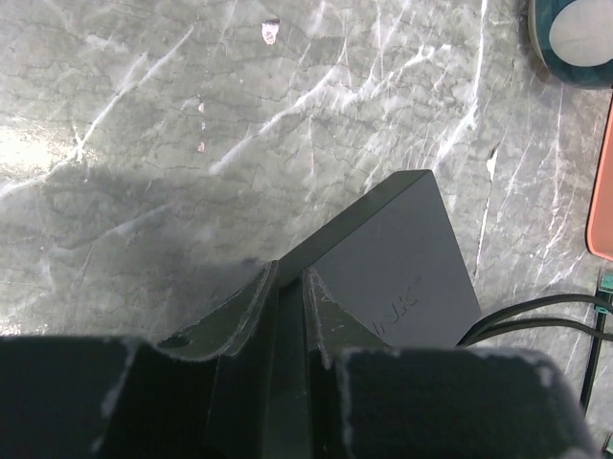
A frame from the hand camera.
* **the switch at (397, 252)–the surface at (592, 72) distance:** 18.3 cm.
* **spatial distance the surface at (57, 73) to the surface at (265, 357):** 11.9 cm.
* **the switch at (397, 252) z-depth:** 18.4 cm.
